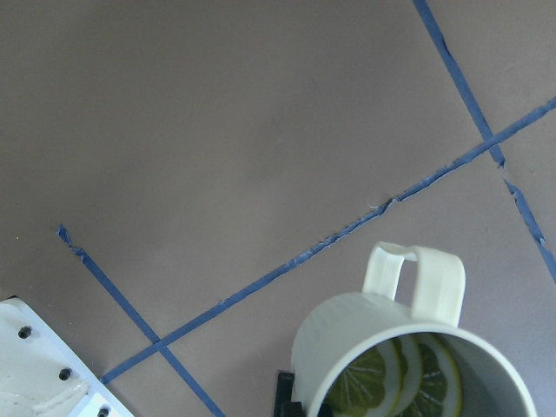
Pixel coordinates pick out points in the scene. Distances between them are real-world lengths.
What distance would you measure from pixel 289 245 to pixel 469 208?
0.18 meters

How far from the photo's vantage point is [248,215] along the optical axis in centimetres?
40.1

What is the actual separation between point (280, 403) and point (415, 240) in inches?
10.81

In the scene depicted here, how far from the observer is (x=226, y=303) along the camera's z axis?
424mm

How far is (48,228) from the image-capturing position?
1.300 ft

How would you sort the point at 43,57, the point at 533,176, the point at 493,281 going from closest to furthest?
the point at 43,57 < the point at 533,176 < the point at 493,281

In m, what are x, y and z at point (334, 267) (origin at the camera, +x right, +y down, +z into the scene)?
(0.058, 0.058, 0.418)

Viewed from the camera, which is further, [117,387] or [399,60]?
[117,387]

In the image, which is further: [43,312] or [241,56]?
[43,312]

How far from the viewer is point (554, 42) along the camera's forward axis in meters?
0.37

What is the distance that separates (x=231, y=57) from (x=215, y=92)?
34 millimetres

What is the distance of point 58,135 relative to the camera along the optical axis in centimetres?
37.4

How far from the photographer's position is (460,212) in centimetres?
40.8

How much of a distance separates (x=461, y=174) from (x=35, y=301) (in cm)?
45.0

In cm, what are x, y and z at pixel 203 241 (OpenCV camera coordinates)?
(-7.5, 3.1, 40.6)

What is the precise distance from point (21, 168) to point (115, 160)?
89 mm

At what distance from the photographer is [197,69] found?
0.36 m

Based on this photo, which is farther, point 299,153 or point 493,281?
point 493,281

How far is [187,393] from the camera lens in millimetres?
450

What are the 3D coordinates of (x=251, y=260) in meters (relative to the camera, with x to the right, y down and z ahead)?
(-0.027, 0.050, 0.413)

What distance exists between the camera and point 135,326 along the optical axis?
1.397ft

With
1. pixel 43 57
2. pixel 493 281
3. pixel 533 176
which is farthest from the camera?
pixel 493 281

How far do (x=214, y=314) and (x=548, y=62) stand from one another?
40.7 cm
